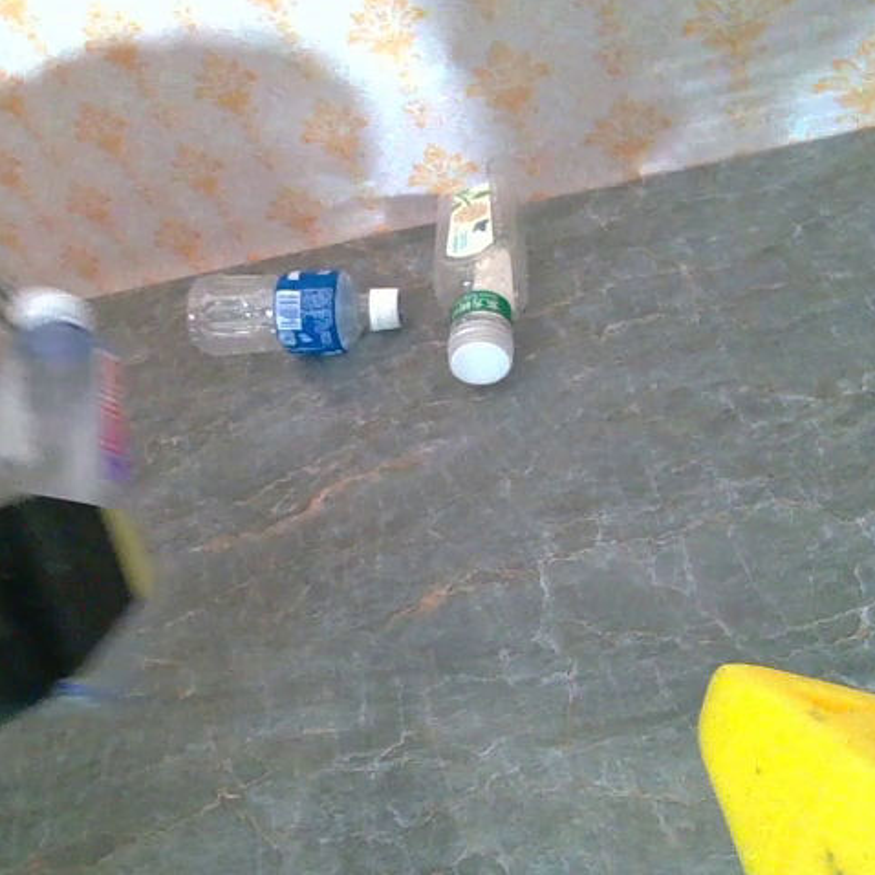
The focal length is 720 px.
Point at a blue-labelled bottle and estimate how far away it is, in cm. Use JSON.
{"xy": [301, 312], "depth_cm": 51.7}
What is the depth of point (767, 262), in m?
0.434
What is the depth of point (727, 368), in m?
0.401
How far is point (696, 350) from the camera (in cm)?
41.8
